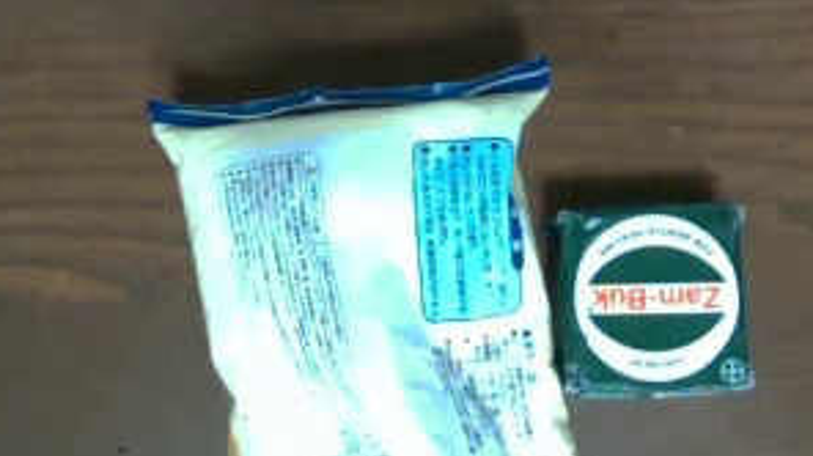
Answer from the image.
Compared to 10 centimetres, is the green Zam-Buk box at (652, 281) wider? Write 1 for yes and 0 for no.
0
How far is the green Zam-Buk box at (652, 281) from me, looking through this camera, in centimetres? Digits only.
29.8
